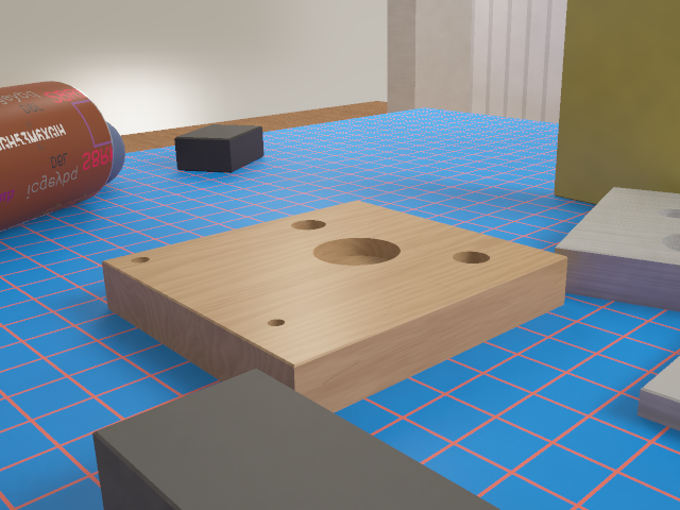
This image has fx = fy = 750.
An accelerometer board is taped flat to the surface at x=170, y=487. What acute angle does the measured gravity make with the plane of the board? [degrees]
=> 90
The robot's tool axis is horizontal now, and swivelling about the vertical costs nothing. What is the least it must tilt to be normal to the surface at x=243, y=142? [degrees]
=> 0
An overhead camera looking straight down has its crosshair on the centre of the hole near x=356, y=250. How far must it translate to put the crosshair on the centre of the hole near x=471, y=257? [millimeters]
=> 42
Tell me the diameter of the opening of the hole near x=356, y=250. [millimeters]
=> 32
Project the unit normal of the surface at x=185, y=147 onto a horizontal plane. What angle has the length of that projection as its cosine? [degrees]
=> 0
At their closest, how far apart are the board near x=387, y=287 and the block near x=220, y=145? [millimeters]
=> 166
